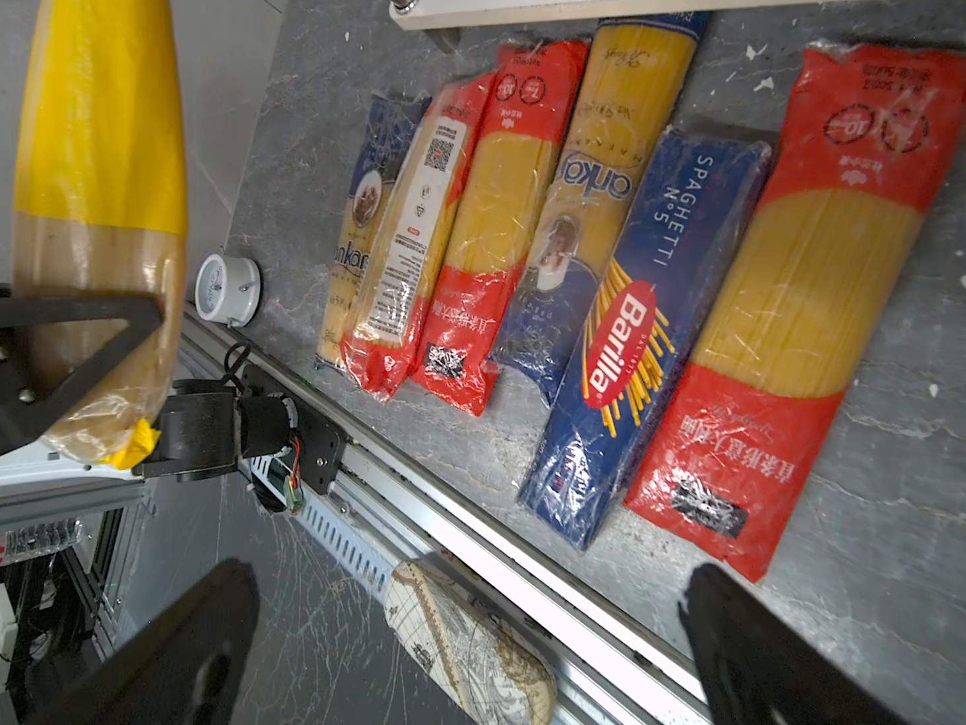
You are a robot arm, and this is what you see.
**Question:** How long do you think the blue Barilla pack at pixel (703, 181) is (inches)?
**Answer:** 10.2 in.

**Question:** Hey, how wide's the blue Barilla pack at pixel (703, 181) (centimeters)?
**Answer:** 6.6 cm.

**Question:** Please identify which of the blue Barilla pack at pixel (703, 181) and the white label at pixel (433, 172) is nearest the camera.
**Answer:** The blue Barilla pack.

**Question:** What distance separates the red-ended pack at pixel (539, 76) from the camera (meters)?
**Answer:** 0.347 m.

